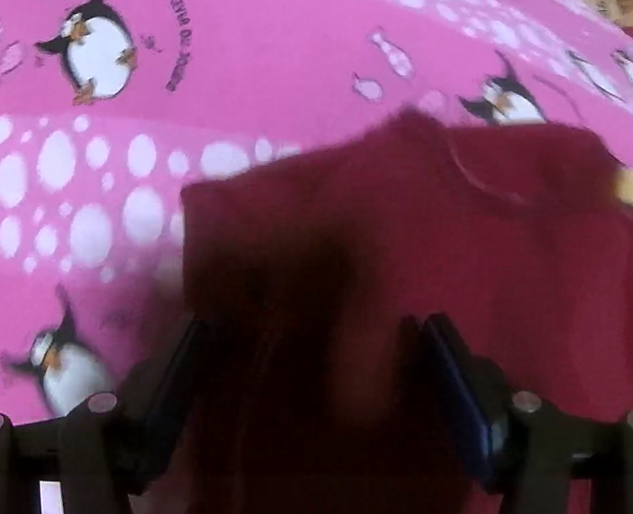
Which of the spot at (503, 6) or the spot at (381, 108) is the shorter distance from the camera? spot at (381, 108)
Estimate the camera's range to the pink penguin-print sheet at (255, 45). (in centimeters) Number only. 14.3
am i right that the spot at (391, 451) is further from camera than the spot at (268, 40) No
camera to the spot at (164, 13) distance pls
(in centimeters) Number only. 13.6
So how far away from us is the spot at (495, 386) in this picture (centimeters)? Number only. 8.4
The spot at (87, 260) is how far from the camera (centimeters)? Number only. 14.6
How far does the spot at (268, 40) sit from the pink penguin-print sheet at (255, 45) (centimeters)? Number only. 0.5
